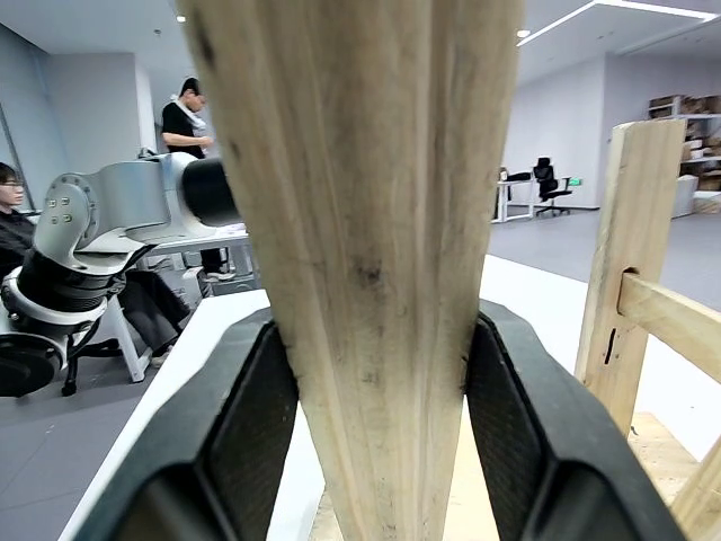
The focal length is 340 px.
What's the distance to the spot at (433, 234) from the camera position? 6.2 cm
Check if the spot at (624, 340) is closer to camera than the spot at (251, 374). nope
The spot at (171, 161) — depth? 24.1 cm
Using depth, how far is the spot at (395, 269) from the spot at (243, 374)? 3.4 cm
Camera-to-spot at (243, 374) range? 6.3 cm
Guess how far the spot at (420, 307) is from the lens. 6.9 cm
How far would I have to move to get from the spot at (420, 307) to the spot at (624, 340) in a straight line? 19.1 cm
